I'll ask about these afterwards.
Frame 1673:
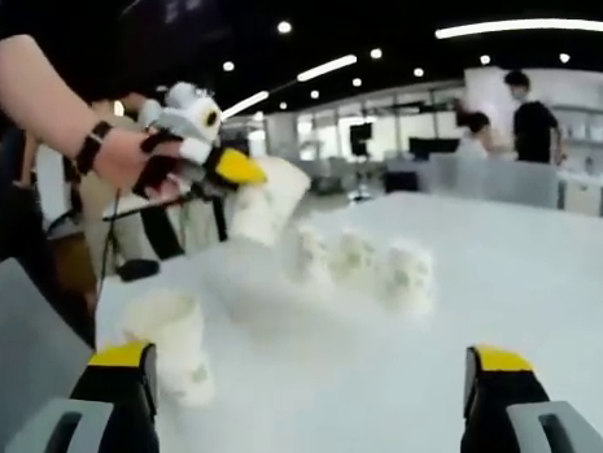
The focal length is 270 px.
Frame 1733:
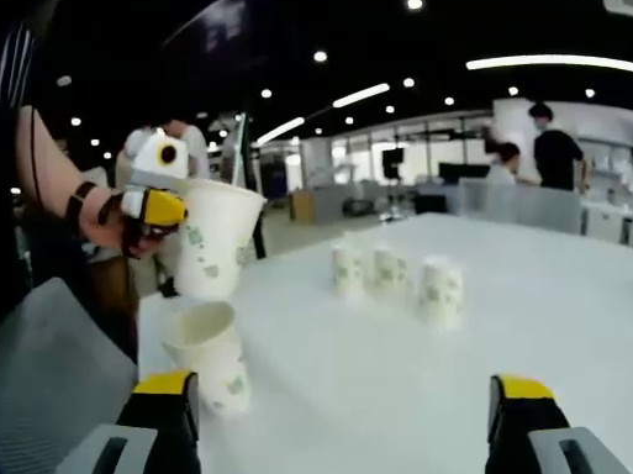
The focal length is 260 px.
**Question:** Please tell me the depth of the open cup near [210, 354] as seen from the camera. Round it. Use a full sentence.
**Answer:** From the lens, the open cup near [210, 354] is about 17 centimeters away.

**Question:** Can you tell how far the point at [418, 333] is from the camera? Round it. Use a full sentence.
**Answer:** From the lens, the point at [418, 333] is about 30 centimeters away.

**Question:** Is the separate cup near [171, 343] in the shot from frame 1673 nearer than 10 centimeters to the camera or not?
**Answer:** Nope.

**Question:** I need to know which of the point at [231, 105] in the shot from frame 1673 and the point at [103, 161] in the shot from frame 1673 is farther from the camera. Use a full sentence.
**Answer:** In terms of distance to the camera, between the point at [231, 105] in the shot from frame 1673 and the point at [103, 161] in the shot from frame 1673 the larger belongs to the point at [231, 105] in the shot from frame 1673.

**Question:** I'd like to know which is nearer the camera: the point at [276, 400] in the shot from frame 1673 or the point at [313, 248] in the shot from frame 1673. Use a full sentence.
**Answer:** When the point at [276, 400] in the shot from frame 1673 and the point at [313, 248] in the shot from frame 1673 are compared by distance to the camera, the closer is the point at [276, 400] in the shot from frame 1673.

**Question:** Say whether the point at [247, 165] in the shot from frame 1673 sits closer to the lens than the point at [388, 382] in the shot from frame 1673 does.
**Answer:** Nope.

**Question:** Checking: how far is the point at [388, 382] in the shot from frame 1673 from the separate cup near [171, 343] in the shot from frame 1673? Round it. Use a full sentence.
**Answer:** The straight-line distance between the point at [388, 382] in the shot from frame 1673 and the separate cup near [171, 343] in the shot from frame 1673 is 19 centimeters.

